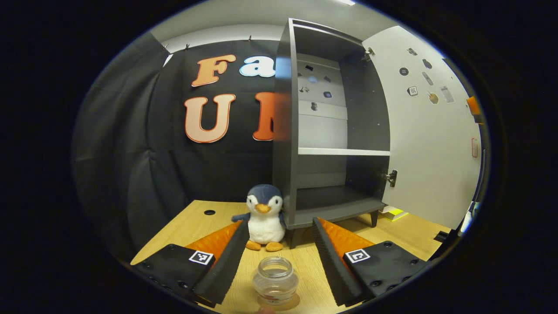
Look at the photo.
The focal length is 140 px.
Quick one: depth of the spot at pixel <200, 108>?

64.8cm

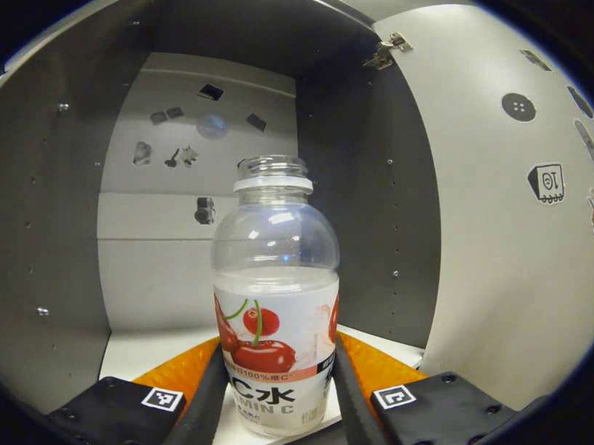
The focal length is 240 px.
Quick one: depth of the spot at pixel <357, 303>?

31.7cm

